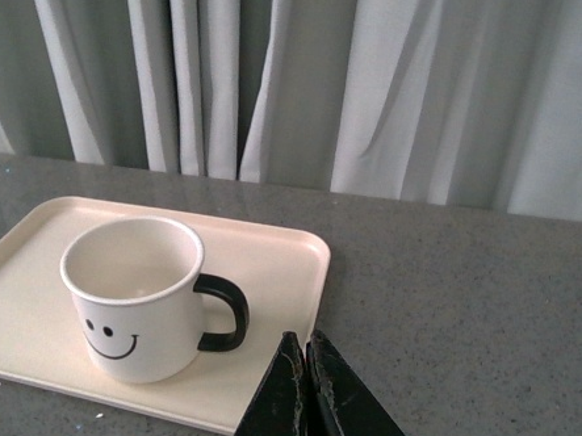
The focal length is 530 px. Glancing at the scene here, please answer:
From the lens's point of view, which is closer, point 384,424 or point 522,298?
point 384,424

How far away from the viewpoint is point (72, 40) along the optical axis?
561 millimetres

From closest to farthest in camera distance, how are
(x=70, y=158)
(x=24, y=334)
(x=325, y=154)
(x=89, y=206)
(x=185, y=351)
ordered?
(x=185, y=351) → (x=24, y=334) → (x=89, y=206) → (x=325, y=154) → (x=70, y=158)

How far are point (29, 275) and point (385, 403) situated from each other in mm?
328

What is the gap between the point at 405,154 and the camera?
0.543 metres

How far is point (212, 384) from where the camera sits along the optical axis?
36.9cm

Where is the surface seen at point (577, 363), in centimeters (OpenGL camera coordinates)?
(21.4, -10.9, -40.0)

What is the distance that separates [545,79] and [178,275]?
375 millimetres

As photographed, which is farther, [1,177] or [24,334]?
[1,177]

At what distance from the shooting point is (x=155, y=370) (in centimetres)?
35.8

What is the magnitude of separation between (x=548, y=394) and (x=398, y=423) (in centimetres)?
11.3

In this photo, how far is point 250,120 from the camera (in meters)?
0.575

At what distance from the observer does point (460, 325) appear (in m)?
0.430

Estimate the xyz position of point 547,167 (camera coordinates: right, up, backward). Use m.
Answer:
(0.253, 0.050, -0.532)

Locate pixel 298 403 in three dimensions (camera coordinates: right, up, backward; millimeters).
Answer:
(1, -28, -77)

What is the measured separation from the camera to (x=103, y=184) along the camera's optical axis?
61.0cm

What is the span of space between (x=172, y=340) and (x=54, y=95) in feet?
1.382

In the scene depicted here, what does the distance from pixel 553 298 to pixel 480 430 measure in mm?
168

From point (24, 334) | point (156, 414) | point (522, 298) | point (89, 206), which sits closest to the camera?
point (156, 414)

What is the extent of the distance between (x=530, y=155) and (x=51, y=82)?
1.785ft

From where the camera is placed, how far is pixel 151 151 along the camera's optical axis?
2.053ft

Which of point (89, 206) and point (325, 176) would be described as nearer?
point (89, 206)

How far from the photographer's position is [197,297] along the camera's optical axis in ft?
1.151
